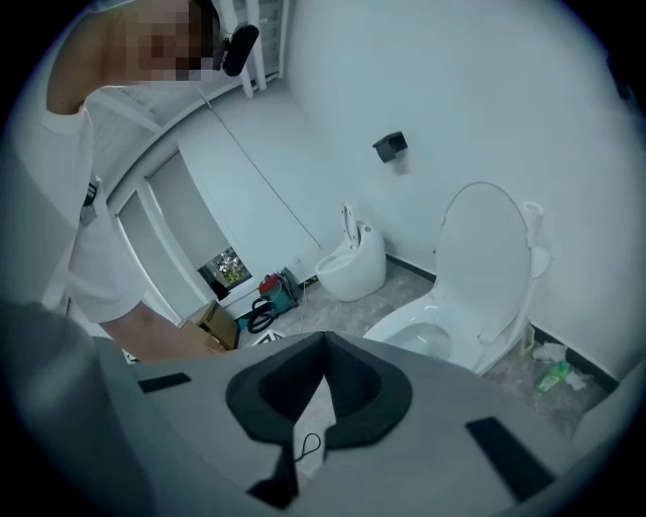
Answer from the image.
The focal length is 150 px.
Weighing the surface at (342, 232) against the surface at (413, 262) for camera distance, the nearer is the surface at (413, 262).
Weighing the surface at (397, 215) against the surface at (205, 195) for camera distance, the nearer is the surface at (397, 215).
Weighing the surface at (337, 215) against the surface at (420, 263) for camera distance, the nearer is the surface at (420, 263).
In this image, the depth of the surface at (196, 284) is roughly 6 feet.
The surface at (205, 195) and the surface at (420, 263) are 8 feet apart.
